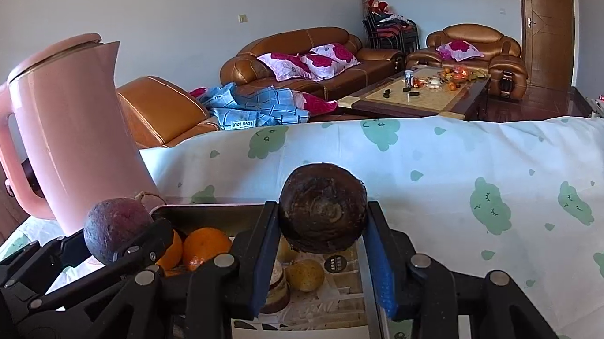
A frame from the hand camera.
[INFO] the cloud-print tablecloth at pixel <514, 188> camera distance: 24.1cm
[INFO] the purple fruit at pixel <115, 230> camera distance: 11.2cm
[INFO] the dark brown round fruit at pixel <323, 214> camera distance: 10.6cm
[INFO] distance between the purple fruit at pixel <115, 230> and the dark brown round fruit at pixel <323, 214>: 11.5cm
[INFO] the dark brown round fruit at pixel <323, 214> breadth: 3.7cm
